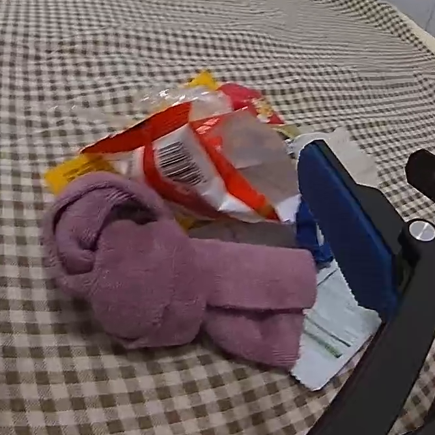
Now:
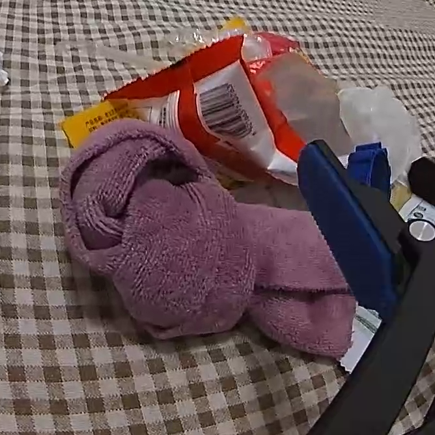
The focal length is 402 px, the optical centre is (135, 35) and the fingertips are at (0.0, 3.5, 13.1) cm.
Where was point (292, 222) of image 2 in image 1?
[239, 253]
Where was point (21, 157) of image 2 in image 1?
[11, 202]
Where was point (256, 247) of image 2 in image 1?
[208, 274]
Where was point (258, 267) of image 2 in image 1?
[210, 290]
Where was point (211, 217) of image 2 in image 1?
[167, 249]
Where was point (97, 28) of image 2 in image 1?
[77, 85]
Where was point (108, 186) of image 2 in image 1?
[82, 225]
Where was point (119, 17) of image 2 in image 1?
[97, 73]
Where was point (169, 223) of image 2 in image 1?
[132, 253]
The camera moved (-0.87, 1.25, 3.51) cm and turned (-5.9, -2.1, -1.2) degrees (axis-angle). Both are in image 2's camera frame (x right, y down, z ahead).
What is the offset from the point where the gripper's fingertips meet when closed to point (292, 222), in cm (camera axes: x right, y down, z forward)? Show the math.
Same point in image 1: (239, 253)
Lens distortion: too large to triangulate
Depth by eye ≈ 14.2 cm
Right of the camera ≈ 6.4 cm
Down from the camera ≈ 7.6 cm
Offset = (right, down, depth) − fingertips = (6.4, 7.6, 14.2) − (0.0, 3.5, 13.1) = (6.4, 4.1, 1.1) cm
If I closed now, would that point be between the fingertips? no
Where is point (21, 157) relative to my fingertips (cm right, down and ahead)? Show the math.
Same point in image 1: (11, 202)
Lens distortion: too large to triangulate
Depth by eye ≈ 19.6 cm
Right of the camera ≈ -5.9 cm
Down from the camera ≈ 6.3 cm
Offset = (right, down, depth) − fingertips = (-5.9, 6.3, 19.6) − (0.0, 3.5, 13.1) = (-5.9, 2.8, 6.5) cm
If I closed now, would that point be between the fingertips? no
